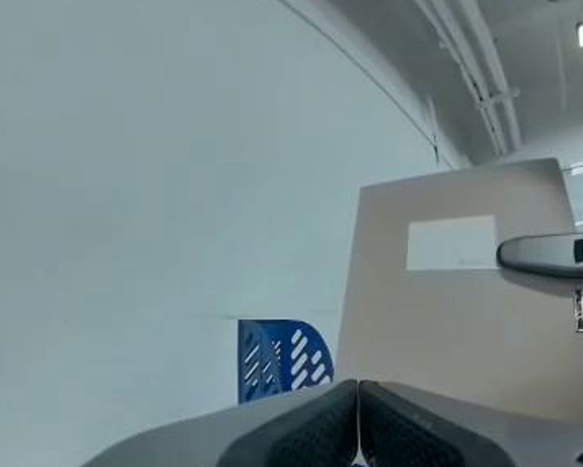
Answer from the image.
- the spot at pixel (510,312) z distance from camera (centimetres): 15.7
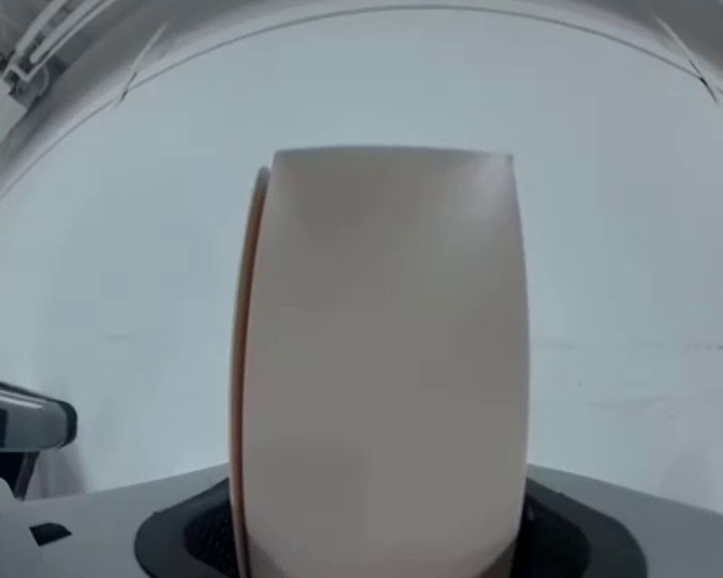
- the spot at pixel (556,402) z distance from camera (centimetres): 38.1
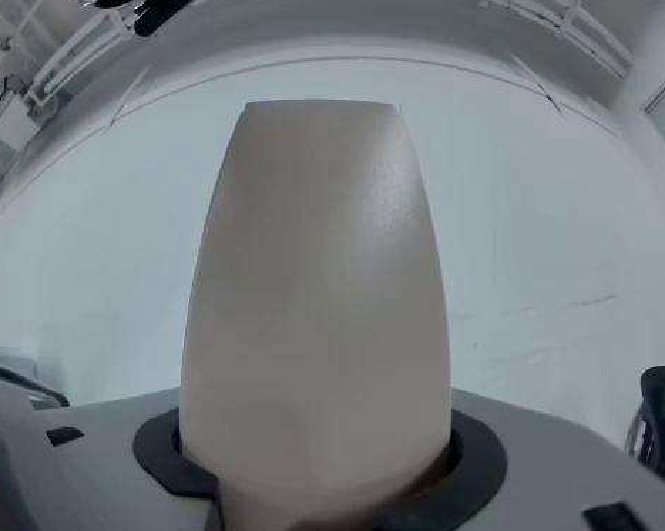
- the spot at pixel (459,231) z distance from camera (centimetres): 49.8
